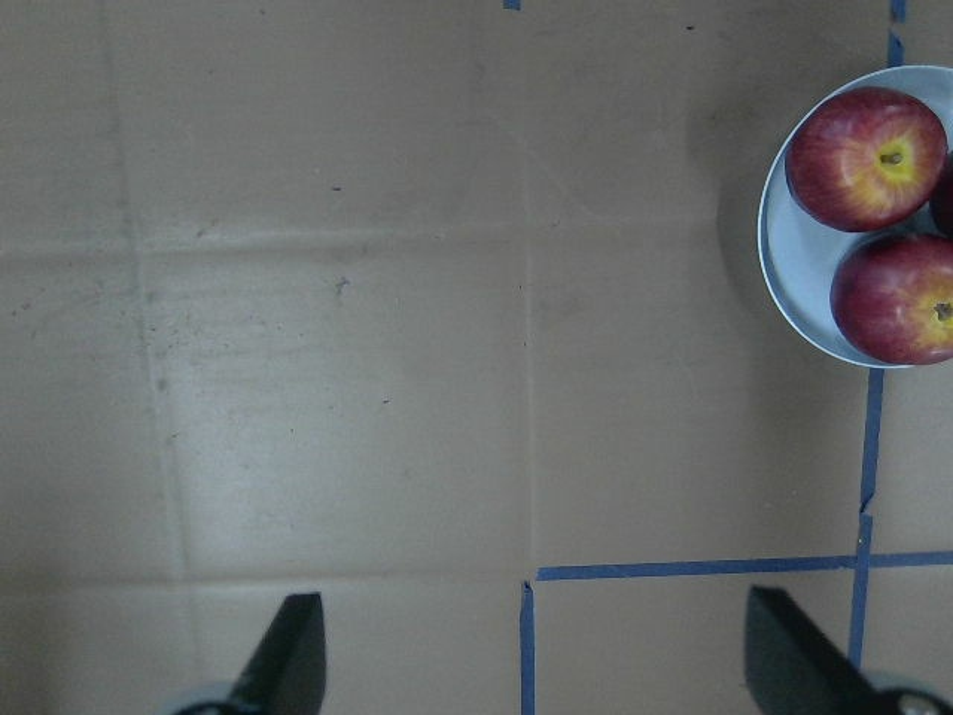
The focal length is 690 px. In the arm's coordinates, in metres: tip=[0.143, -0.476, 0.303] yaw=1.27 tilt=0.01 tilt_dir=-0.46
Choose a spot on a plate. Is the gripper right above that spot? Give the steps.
Plate: pixel (801, 252)
Going straight down, the gripper lands at: (499, 391)
Gap right in the picture ≈ 0.192 m
Gap up in the picture ≈ 0.087 m
Picture right, in the arm's axes = (cos(yaw), sin(yaw)) = (cos(1.27), sin(1.27)) = (0.296, 0.955)
Picture up, in the arm's axes = (-sin(yaw), cos(yaw)) = (-0.955, 0.296)
Move = gap right × picture right + gap up × picture up = 0.192 × (0.296, 0.955) + 0.087 × (-0.955, 0.296) = (-0.026, 0.209) m
New position = tip + move = (0.143, -0.476) + (-0.026, 0.209) = (0.117, -0.267) m
Length of the move = √((-0.026)² + 0.209²) = 0.211 m
Lined up (within 0.02 m)? 0.211 ≥ 0.02, so no
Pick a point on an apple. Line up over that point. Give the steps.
Apple: pixel (865, 157)
Going straight down, the gripper lands at: (499, 391)
Gap right in the picture ≈ 0.195 m
Gap up in the picture ≈ 0.135 m
Picture right, in the arm's axes = (cos(yaw), sin(yaw)) = (cos(1.27), sin(1.27)) = (0.296, 0.955)
Picture up, in the arm's axes = (-sin(yaw), cos(yaw)) = (-0.955, 0.296)
Move = gap right × picture right + gap up × picture up = 0.195 × (0.296, 0.955) + 0.135 × (-0.955, 0.296) = (-0.071, 0.226) m
New position = tip + move = (0.143, -0.476) + (-0.071, 0.226) = (0.072, -0.250) m
Length of the move = √((-0.071)² + 0.226²) = 0.237 m
Lined up before the move (within 0.02 m)? 0.237 ≥ 0.02, so no
